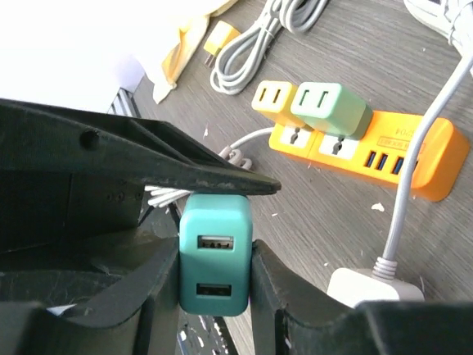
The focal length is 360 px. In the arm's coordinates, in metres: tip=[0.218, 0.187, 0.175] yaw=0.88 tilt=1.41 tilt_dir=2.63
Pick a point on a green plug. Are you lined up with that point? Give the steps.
Green plug: at (331, 109)
Going straight down, the gripper lands at: (357, 287)
Gap right in the picture ≈ 0.021 m (measured parallel to the ground, though from here the point appears left of the landing spot)
Gap up in the picture ≈ 0.110 m
Picture right, in the arm's axes = (cos(yaw), sin(yaw)) = (cos(0.88), sin(0.88)) = (0.637, 0.771)
Picture up, in the arm's axes = (-sin(yaw), cos(yaw)) = (-0.771, 0.637)
Move = gap right * picture right + gap up * picture up = 0.021 * (0.637, 0.771) + 0.110 * (-0.771, 0.637) = (-0.071, 0.086) m
New position = tip + move = (0.218, 0.187) + (-0.071, 0.086) = (0.147, 0.273) m
Length of the move = sqrt((-0.071)^2 + 0.086^2) = 0.112 m
Lined up (within 0.02 m)? 0.112 >= 0.02, so no
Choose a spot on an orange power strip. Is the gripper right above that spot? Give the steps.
Orange power strip: at (423, 160)
Going straight down, the gripper lands at: (357, 287)
Gap right in the picture ≈ 0.055 m
Gap up in the picture ≈ 0.073 m
Picture right, in the arm's axes = (cos(yaw), sin(yaw)) = (cos(0.88), sin(0.88)) = (0.637, 0.771)
Picture up, in the arm's axes = (-sin(yaw), cos(yaw)) = (-0.771, 0.637)
Move = gap right * picture right + gap up * picture up = 0.055 * (0.637, 0.771) + 0.073 * (-0.771, 0.637) = (-0.021, 0.089) m
New position = tip + move = (0.218, 0.187) + (-0.021, 0.089) = (0.197, 0.276) m
Length of the move = sqrt((-0.021)^2 + 0.089^2) = 0.091 m
Lined up (within 0.02 m)? 0.091 >= 0.02, so no
